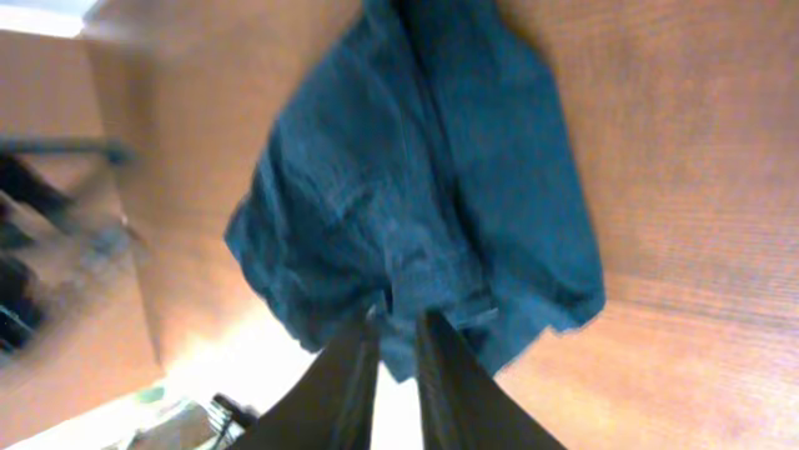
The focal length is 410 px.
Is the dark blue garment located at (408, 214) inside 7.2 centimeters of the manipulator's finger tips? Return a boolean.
false

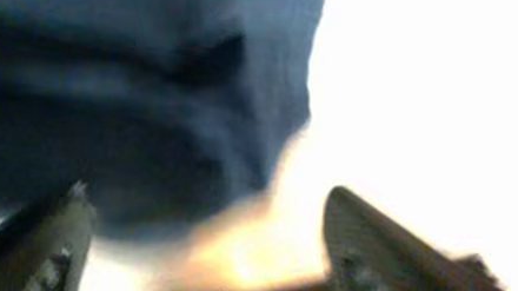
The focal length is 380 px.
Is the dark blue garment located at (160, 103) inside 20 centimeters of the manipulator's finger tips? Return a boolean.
true

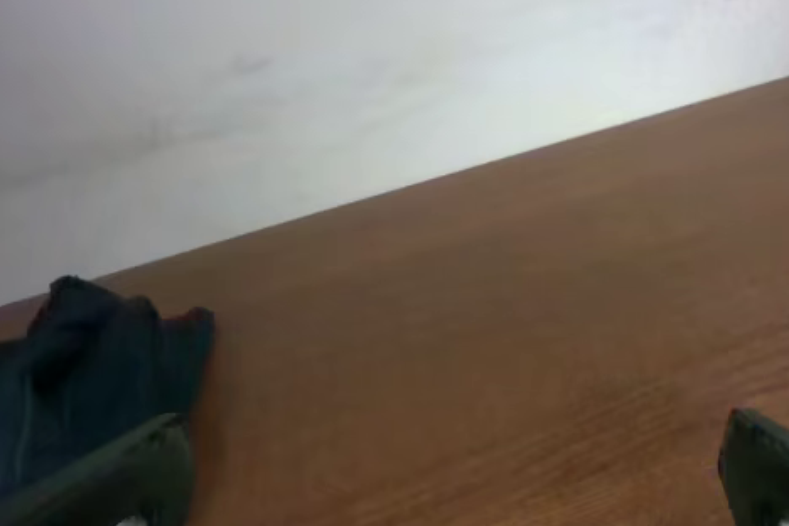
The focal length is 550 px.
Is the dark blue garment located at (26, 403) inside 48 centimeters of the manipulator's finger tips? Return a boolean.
true

